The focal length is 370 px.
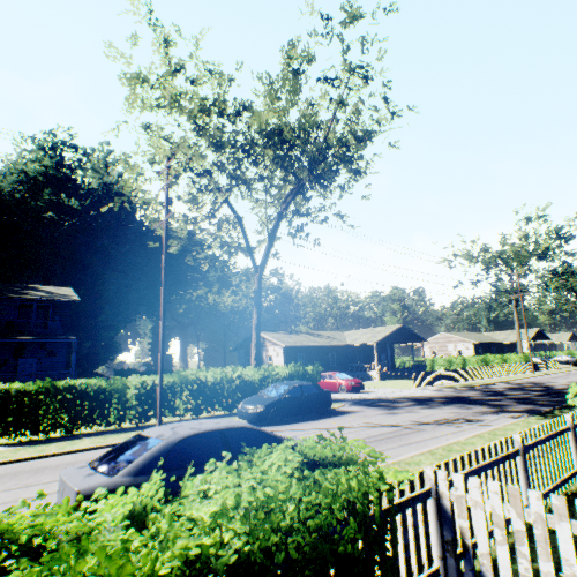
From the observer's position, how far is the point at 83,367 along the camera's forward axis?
47.6 meters

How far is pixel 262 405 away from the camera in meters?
16.1

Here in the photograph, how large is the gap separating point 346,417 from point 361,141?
1701cm

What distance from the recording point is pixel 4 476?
33.9 ft

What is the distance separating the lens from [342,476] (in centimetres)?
312

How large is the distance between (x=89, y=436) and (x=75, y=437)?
0.49m

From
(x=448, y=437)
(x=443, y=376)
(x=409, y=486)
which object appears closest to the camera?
(x=409, y=486)

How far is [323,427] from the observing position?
48.4ft

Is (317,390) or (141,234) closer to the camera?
(317,390)

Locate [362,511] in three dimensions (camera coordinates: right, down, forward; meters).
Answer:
(0.56, 1.66, 2.75)

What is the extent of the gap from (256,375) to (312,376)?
4.19 meters

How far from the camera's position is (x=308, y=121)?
1872cm

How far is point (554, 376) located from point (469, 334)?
35540 mm

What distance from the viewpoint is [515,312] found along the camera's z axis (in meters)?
49.5

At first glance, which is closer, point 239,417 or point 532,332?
point 239,417

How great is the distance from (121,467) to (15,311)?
107 ft

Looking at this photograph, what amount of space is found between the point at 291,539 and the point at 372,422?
1388 centimetres

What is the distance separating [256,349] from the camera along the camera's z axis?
23914mm

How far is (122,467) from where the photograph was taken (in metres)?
5.37

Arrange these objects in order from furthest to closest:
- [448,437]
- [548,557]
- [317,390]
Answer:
1. [317,390]
2. [448,437]
3. [548,557]

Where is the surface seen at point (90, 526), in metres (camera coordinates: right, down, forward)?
(-1.17, 1.41, 2.28)

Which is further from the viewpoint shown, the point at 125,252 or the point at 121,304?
the point at 121,304

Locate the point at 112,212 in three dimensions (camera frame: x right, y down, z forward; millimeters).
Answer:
(-26220, -11422, 56593)
